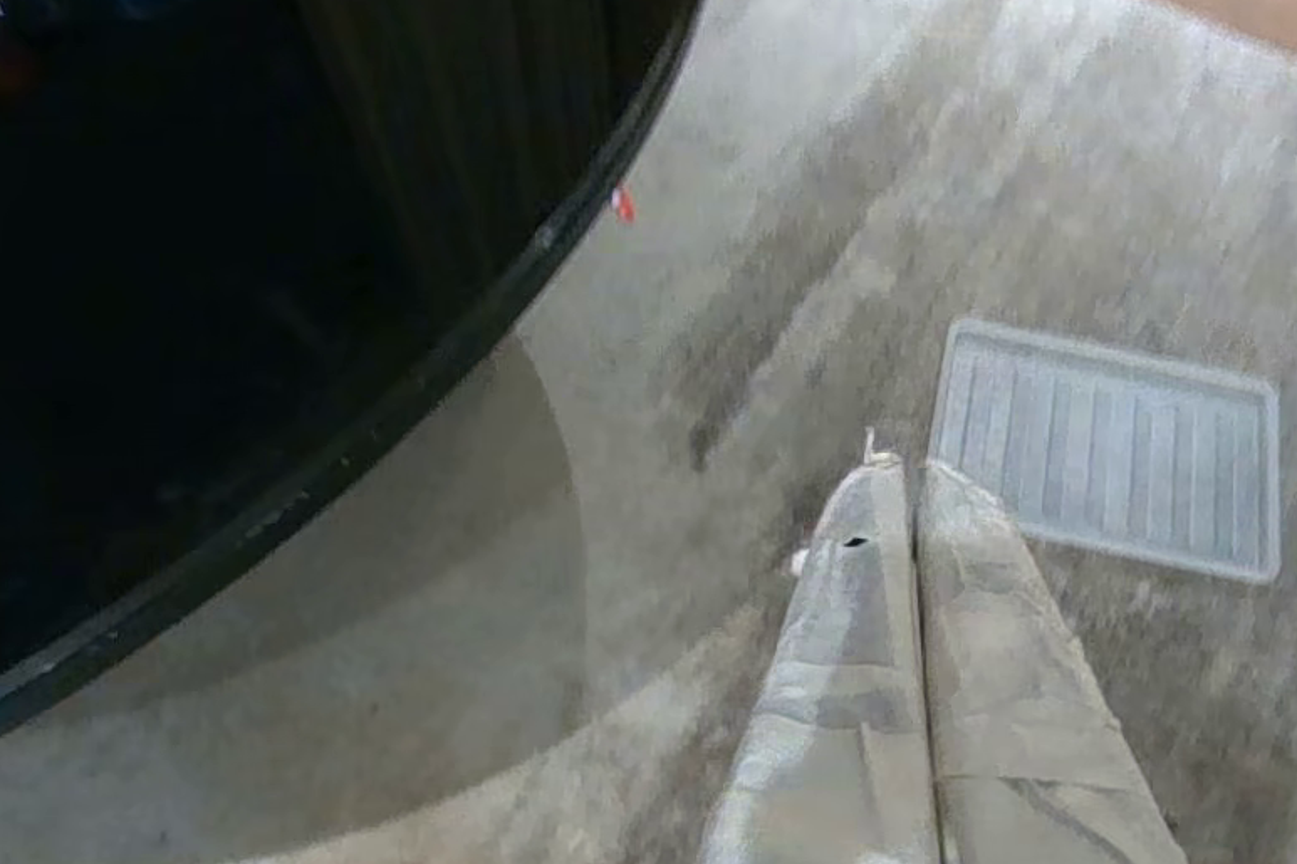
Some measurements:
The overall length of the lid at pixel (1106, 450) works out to 0.278 m.
